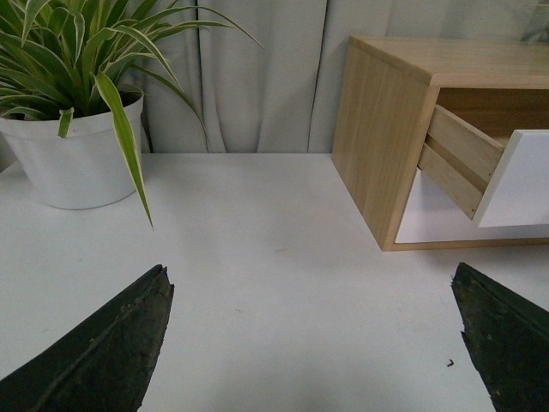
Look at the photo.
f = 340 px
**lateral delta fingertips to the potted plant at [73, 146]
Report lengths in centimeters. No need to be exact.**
Something like 25cm left.

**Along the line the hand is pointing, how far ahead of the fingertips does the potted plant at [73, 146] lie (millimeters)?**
308mm in the pointing direction.

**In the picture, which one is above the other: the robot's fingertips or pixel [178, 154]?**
Pixel [178, 154] appears above the robot's fingertips in the picture.

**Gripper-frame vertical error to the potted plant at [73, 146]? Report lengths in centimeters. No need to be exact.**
The gripper should go 7cm down.

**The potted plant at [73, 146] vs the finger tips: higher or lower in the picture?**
The potted plant at [73, 146] is higher in the picture.

